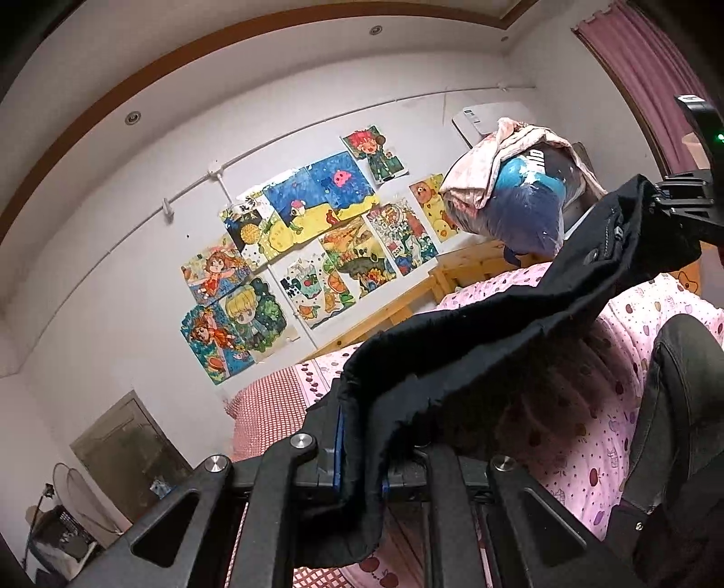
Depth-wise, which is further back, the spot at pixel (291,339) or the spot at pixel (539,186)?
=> the spot at pixel (291,339)
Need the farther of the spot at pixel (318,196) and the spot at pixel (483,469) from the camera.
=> the spot at pixel (318,196)
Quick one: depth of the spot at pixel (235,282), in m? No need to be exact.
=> 1.2 m
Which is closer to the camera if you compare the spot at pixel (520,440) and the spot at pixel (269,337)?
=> the spot at pixel (520,440)
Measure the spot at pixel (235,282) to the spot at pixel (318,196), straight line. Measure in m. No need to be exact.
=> 0.6 m
